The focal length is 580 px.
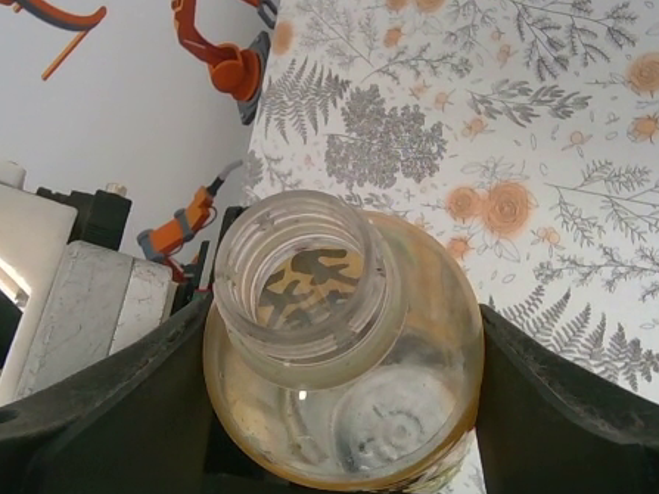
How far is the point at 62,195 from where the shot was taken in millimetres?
140

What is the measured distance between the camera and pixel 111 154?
0.685 meters

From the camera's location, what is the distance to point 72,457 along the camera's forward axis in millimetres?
70

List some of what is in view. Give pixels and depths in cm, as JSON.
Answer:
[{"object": "juice bottle", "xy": [345, 331], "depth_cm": 10.9}]

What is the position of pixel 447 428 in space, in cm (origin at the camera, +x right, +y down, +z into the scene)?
(2.5, 3.8, 12.1)

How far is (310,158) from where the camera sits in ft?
2.118

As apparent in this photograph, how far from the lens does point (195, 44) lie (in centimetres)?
71.4

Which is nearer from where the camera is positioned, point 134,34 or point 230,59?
point 134,34

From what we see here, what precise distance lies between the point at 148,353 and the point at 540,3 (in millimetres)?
456

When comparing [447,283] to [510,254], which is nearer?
[447,283]

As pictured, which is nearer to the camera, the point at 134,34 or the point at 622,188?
the point at 622,188

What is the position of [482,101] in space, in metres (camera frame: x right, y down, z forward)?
(0.131, -0.125, 0.490)

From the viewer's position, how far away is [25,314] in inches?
5.03

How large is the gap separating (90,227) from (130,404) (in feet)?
0.208

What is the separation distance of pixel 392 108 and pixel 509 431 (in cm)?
48.7

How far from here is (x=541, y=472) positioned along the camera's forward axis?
88mm

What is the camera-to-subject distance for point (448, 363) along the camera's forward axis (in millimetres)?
122

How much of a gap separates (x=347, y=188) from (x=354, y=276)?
493 millimetres
